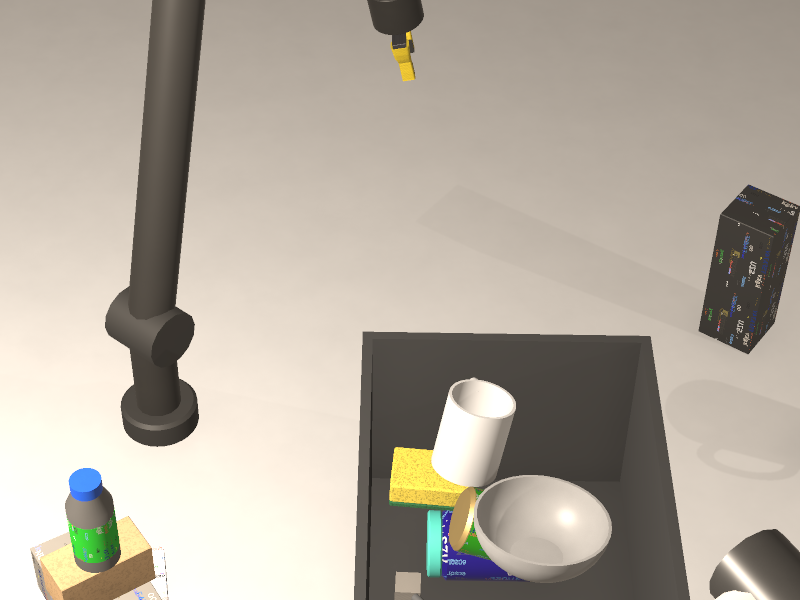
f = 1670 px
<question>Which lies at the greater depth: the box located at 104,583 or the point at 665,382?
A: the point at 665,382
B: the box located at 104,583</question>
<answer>A: the point at 665,382</answer>
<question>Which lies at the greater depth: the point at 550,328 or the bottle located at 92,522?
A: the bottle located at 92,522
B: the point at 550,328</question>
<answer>B: the point at 550,328</answer>
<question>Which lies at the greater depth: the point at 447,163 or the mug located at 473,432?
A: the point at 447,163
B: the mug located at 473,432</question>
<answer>A: the point at 447,163</answer>
